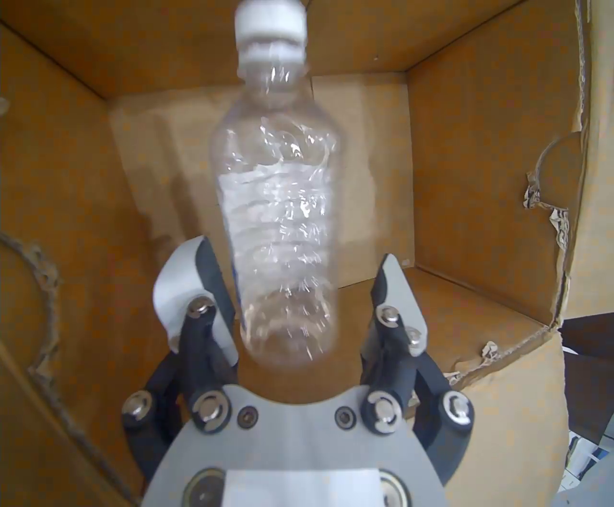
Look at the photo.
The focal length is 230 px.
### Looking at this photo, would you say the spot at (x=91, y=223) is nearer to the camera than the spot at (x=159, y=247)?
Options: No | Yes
Yes

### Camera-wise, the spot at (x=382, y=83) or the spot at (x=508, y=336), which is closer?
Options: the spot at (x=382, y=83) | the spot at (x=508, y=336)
the spot at (x=508, y=336)

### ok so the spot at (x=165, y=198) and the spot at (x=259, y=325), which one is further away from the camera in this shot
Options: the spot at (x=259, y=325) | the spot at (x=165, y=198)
the spot at (x=165, y=198)

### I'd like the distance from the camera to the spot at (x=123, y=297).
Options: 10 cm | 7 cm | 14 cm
14 cm

